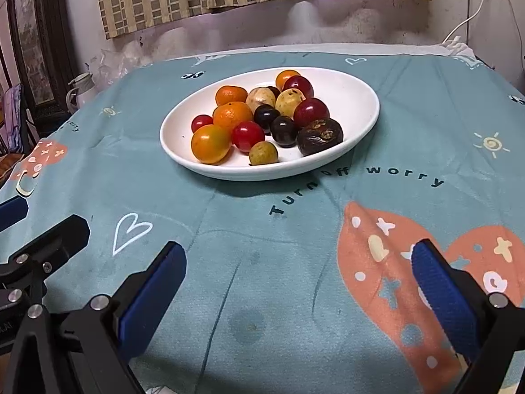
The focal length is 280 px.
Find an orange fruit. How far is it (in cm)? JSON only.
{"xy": [228, 93], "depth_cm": 33.9}
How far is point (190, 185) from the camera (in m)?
0.258
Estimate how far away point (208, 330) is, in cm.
14.2
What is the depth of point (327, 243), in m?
0.192
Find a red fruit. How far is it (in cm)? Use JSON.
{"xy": [248, 134], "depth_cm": 26.8}
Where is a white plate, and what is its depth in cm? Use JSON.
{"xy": [352, 103], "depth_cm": 33.2}
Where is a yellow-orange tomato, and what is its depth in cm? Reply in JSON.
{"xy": [210, 144], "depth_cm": 25.5}
